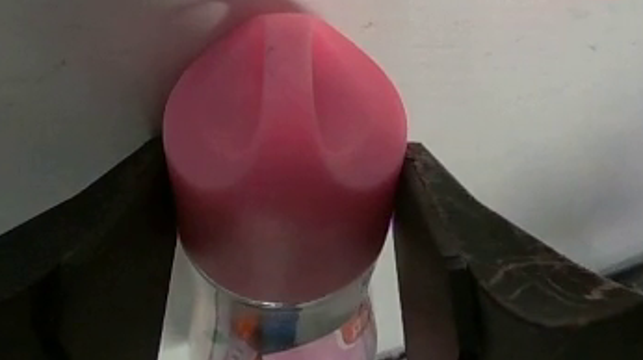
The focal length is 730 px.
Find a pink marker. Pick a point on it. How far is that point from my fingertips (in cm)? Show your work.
Where the fingertips would meet: pixel (285, 159), depth ≈ 14.9 cm
Pink marker: pixel (285, 125), depth ≈ 11.9 cm
Ahead = object depth - fingertip depth = 11.9 - 14.9 = -3.0 cm
Right of the fingertips ≈ 0.1 cm
Down from the fingertips ≈ -0.9 cm
Straight-line distance = √(ahead² + right² + down²) = √((-3.0)² + 0.1² + (-0.9)²) = 3.1 cm
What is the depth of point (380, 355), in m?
0.35
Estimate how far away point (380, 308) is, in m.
0.30
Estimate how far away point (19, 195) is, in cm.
13.8
